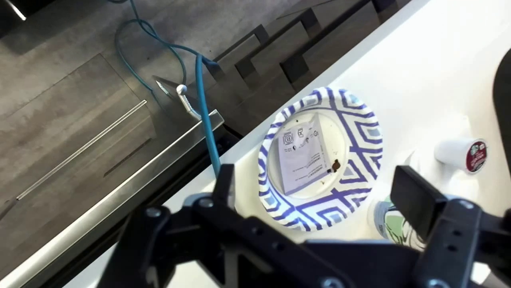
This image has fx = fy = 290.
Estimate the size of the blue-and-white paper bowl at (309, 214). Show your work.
True size ≈ 14.3 cm
Edge pixels: (286, 226), (352, 94)
Apparent size = √((352 − 286)² + (226 − 94)²) = 148 px
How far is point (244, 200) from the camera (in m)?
0.305
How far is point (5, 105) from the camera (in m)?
0.886
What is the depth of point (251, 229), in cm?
9.2
